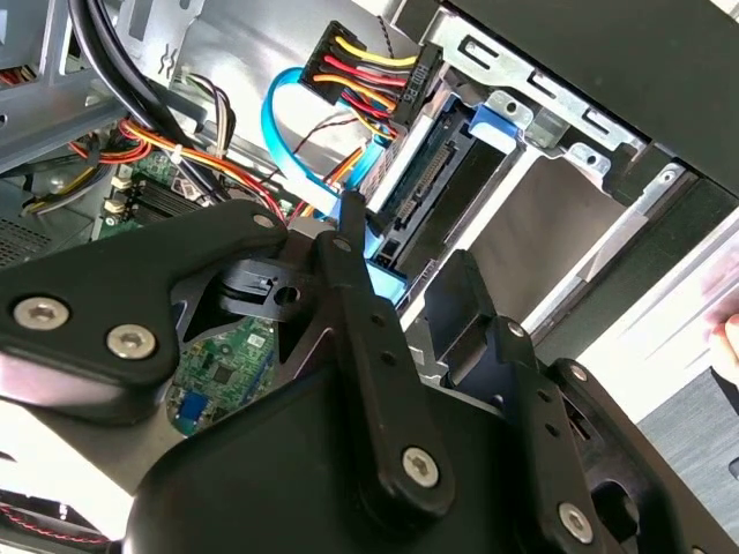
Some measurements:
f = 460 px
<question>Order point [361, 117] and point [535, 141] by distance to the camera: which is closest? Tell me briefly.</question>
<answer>Looks like point [535, 141].</answer>
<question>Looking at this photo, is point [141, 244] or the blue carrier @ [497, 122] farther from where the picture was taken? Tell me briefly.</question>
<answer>The blue carrier @ [497, 122].</answer>
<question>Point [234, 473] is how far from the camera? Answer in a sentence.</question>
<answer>It's about 0.059 m away.</answer>
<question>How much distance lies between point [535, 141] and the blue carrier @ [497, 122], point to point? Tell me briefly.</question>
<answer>Somewhere around 0.018 m.</answer>
